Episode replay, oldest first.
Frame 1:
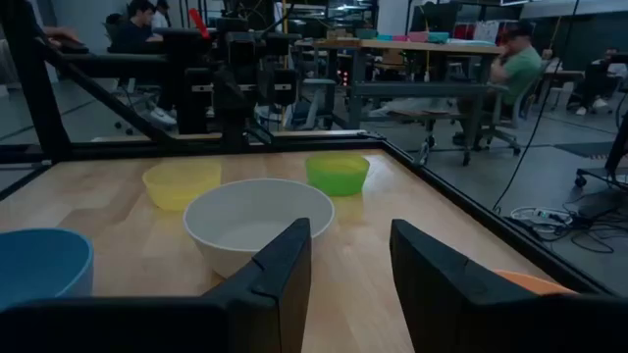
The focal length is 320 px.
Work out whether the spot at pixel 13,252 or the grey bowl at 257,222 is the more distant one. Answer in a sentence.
Of the pair the spot at pixel 13,252 and the grey bowl at 257,222, the one farther out is the grey bowl at 257,222.

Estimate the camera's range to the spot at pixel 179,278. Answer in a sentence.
The camera is separated from the spot at pixel 179,278 by 34.8 centimeters.

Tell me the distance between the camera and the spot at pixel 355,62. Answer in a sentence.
The depth of the spot at pixel 355,62 is 227.0 centimeters.

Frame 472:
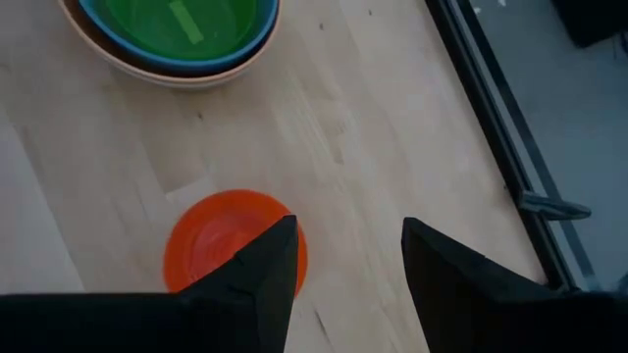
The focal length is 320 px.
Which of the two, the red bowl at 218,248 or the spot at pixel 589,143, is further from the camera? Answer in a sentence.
Seen from the camera, of the red bowl at 218,248 and the spot at pixel 589,143 the further one is the spot at pixel 589,143.

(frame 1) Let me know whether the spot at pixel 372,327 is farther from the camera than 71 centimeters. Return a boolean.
false

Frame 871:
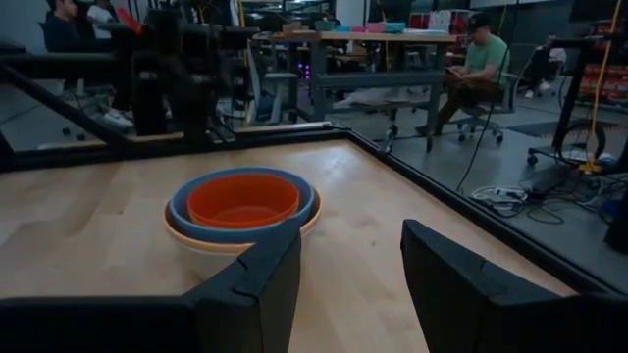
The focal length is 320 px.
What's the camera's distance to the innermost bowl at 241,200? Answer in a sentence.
From the lens, the innermost bowl at 241,200 is about 39.5 centimeters away.

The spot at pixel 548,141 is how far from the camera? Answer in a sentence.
Relative to the camera, the spot at pixel 548,141 sits at a depth of 321.1 centimeters.

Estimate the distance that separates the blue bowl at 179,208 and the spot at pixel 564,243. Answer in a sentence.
The distance from the blue bowl at 179,208 to the spot at pixel 564,243 is 193.7 centimeters.

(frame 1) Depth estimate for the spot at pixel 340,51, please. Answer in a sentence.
The spot at pixel 340,51 has a depth from the camera of 267.2 centimeters.

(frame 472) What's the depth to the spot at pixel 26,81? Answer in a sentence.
As far as I can tell, the spot at pixel 26,81 is 28.2 centimeters from the camera.

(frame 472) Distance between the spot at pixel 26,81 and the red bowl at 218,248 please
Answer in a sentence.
The distance of the spot at pixel 26,81 from the red bowl at 218,248 is about 22.7 centimeters.

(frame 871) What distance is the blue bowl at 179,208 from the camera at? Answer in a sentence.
The depth at the blue bowl at 179,208 is 32.3 centimeters.

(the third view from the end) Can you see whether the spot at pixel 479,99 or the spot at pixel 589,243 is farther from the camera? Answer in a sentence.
Depth comparison of the spot at pixel 479,99 and the spot at pixel 589,243: the farther is the spot at pixel 479,99.

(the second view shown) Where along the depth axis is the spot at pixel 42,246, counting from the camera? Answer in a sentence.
The camera is separated from the spot at pixel 42,246 by 26.9 centimeters.

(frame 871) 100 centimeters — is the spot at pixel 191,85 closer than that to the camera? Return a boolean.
true

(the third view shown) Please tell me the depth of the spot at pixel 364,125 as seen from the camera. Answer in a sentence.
Along the camera's viewing axis, the spot at pixel 364,125 is 359.1 centimeters out.

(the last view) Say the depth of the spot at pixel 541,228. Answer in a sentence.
From where the picture was taken, the spot at pixel 541,228 is about 173.8 centimeters away.

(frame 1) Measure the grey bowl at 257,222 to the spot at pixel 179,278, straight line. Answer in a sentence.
The Euclidean distance from the grey bowl at 257,222 to the spot at pixel 179,278 measures 12.6 centimeters.

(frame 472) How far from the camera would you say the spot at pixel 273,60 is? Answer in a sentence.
In camera coordinates, the spot at pixel 273,60 has a depth of 35.4 centimeters.

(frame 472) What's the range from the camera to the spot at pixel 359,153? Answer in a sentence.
The photo places the spot at pixel 359,153 at a depth of 36.9 centimeters.

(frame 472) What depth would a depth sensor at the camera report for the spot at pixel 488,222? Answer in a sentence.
The camera is separated from the spot at pixel 488,222 by 40.9 centimeters.

